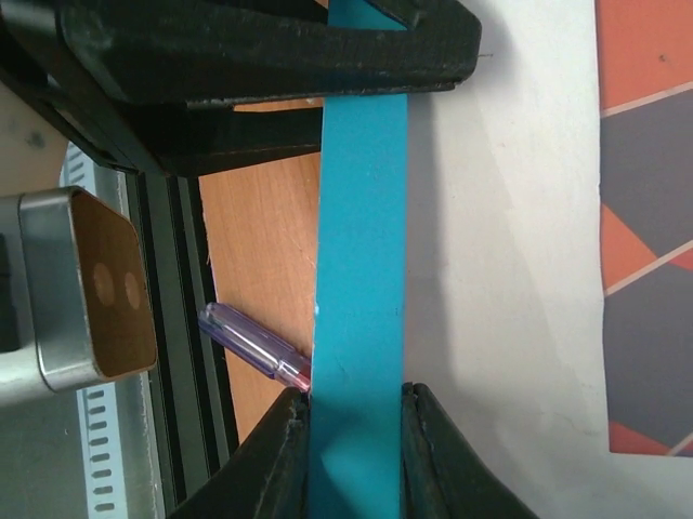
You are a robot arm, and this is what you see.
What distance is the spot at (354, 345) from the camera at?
8.8 centimeters
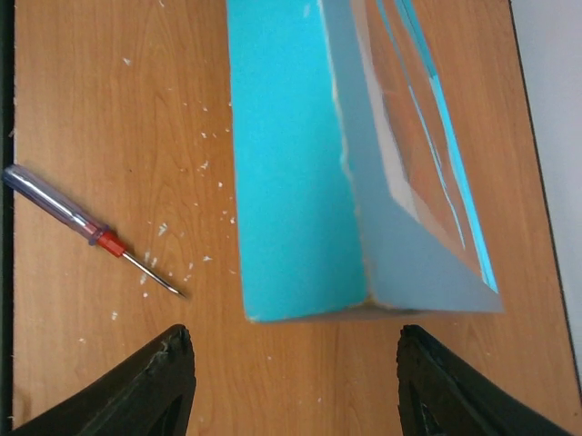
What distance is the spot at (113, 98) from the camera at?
35.9 centimeters
